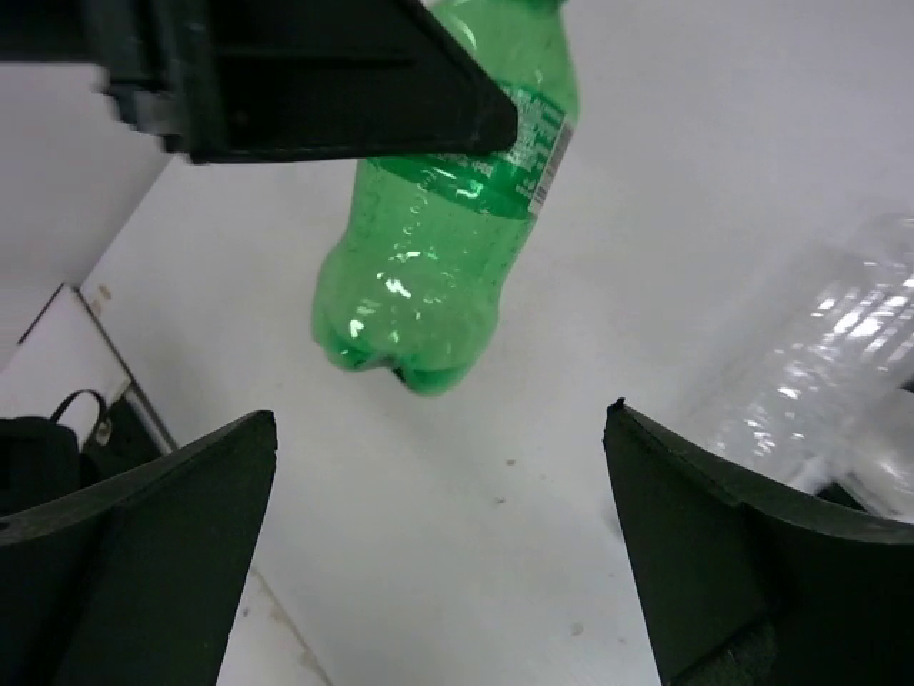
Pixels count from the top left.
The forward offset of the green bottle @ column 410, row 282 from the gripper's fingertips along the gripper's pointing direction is 0.04 m.
